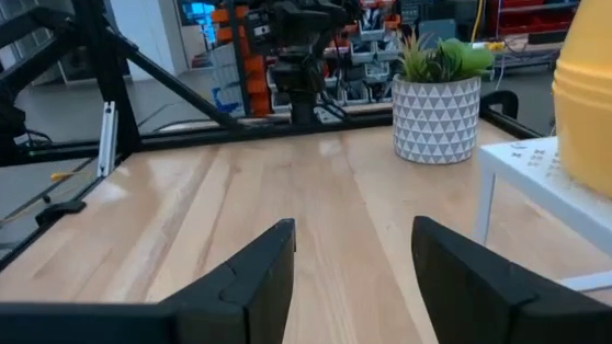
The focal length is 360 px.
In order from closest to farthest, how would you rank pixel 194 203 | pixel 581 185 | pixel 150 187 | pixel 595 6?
pixel 595 6
pixel 581 185
pixel 194 203
pixel 150 187

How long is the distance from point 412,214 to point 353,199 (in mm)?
82

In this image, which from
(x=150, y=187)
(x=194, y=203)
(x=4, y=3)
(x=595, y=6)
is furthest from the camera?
(x=4, y=3)

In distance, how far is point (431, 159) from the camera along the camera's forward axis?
0.536m

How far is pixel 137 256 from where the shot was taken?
401mm

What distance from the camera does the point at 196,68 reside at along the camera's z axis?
5071 millimetres

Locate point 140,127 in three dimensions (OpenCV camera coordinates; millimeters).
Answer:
(-391, -105, 853)

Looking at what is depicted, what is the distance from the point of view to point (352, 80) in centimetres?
241.4

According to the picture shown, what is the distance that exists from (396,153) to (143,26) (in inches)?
206.42

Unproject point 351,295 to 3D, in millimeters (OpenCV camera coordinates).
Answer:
(41, 109, 313)

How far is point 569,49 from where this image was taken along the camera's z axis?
0.549 feet

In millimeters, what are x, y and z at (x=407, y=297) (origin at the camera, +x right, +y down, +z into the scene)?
(88, 108, 303)

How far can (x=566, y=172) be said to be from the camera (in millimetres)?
192

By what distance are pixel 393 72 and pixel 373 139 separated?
1.788m

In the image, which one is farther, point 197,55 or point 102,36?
point 197,55

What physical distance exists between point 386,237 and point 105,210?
0.397 meters

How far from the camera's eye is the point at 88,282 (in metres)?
0.369

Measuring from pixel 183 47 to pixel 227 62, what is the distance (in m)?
2.553

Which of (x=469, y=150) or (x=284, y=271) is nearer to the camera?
(x=284, y=271)

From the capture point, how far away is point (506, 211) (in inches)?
15.87

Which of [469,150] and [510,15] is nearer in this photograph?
[469,150]

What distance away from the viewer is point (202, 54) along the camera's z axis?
5.115 metres
